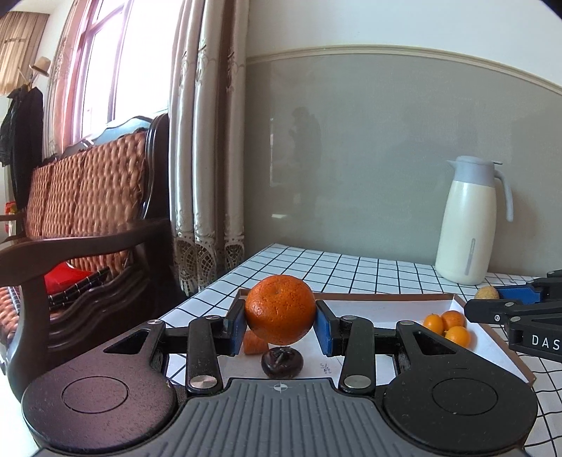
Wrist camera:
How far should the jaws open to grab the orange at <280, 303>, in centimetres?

3.7 cm wide.

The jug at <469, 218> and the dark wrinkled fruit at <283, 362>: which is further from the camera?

I'd go with the jug.

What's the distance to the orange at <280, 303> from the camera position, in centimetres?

The camera is 13.0 cm from the orange at <280, 303>.

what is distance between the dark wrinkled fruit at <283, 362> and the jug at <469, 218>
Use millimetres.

Somewhere around 467 mm.

